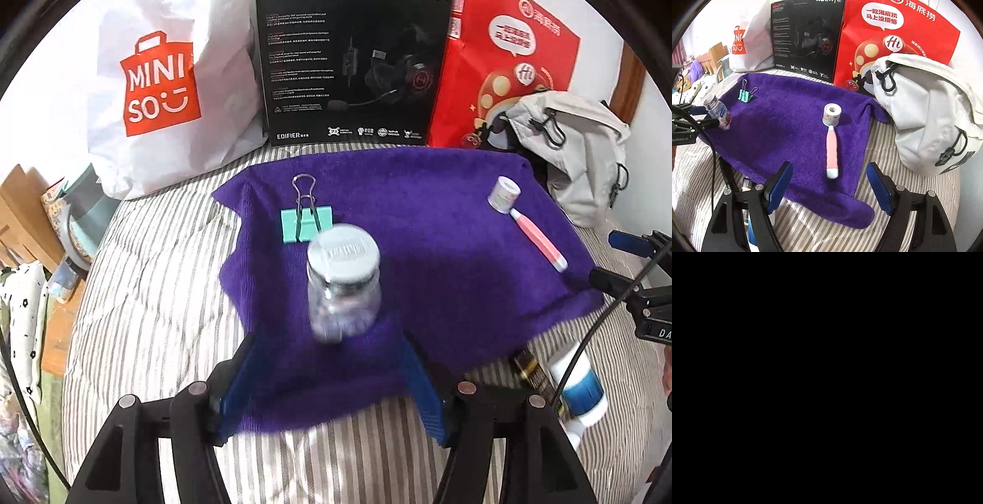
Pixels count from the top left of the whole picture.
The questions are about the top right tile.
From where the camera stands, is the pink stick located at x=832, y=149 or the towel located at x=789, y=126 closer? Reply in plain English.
Between the pink stick located at x=832, y=149 and the towel located at x=789, y=126, the one that comes first in depth is the pink stick.

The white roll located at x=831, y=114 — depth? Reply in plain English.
The white roll located at x=831, y=114 appears at a camera distance of 18.9 cm.

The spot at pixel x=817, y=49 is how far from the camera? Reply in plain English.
The depth of the spot at pixel x=817, y=49 is 23.6 cm.

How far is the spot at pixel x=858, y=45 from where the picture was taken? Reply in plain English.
Looking through the camera, the spot at pixel x=858, y=45 is about 17.9 cm away.

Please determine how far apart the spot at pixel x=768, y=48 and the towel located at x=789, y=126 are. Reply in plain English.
The segment joining the spot at pixel x=768, y=48 and the towel located at x=789, y=126 has a length of 28.2 cm.

